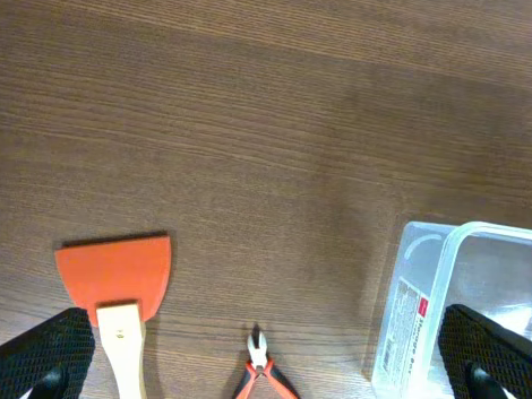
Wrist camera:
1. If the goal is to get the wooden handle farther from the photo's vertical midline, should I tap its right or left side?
Right.
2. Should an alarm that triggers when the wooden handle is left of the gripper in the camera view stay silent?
No.
